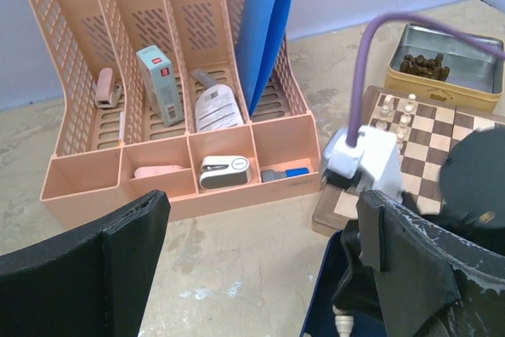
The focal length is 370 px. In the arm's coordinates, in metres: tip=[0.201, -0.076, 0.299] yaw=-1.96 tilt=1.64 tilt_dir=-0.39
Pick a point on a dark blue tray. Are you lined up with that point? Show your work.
Dark blue tray: pixel (335, 260)
Going straight down, the gripper lands: below the image
Offset right in the image ≈ 0.060 m
Offset up in the image ≈ 0.115 m
Image right, in the arm's axes = (cos(yaw), sin(yaw)) = (cos(-1.96), sin(-1.96)) = (-0.379, -0.925)
Image up, in the arm's axes = (-sin(yaw), cos(yaw)) = (0.925, -0.379)
Move = offset right × image right + offset up × image up = 0.060 × (-0.379, -0.925) + 0.115 × (0.925, -0.379) = (0.084, -0.099) m
Goal = tip + move = (0.201, -0.076) + (0.084, -0.099) = (0.285, -0.175) m
Distance to move = √(0.084² + (-0.099)²) = 0.130 m
Lined up (within 0.02 m)? 0.130 ≥ 0.02, so no
